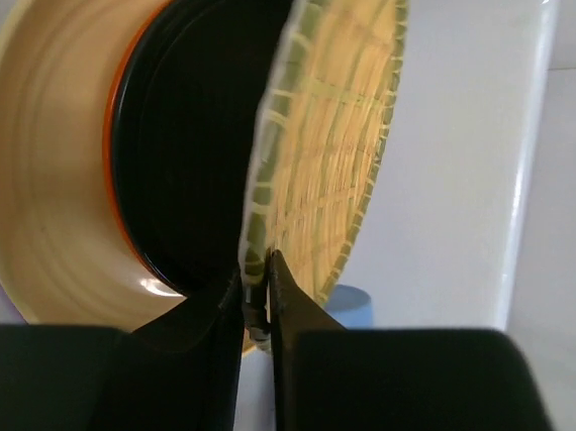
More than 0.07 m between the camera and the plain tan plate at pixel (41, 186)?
Yes.

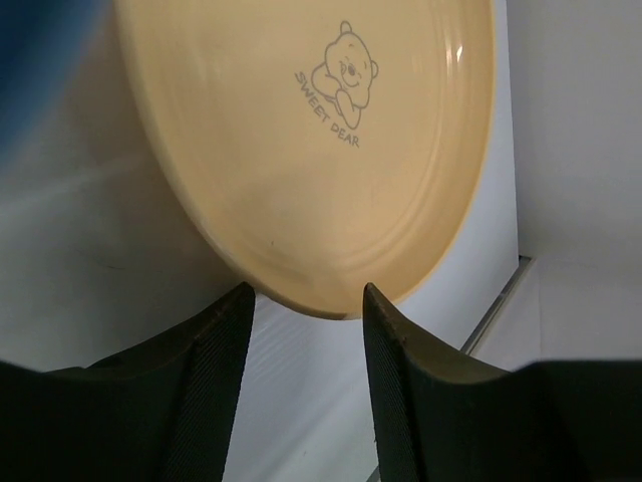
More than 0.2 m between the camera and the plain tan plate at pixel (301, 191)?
No.

